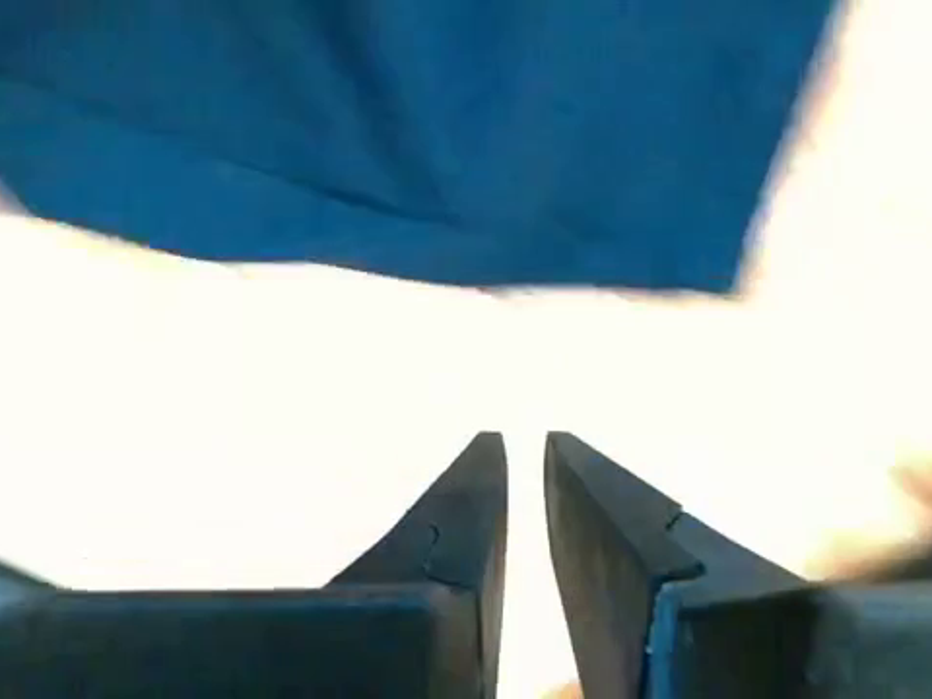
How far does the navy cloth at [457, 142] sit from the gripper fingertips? Roughly 77 millimeters.
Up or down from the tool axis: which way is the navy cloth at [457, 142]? Up.
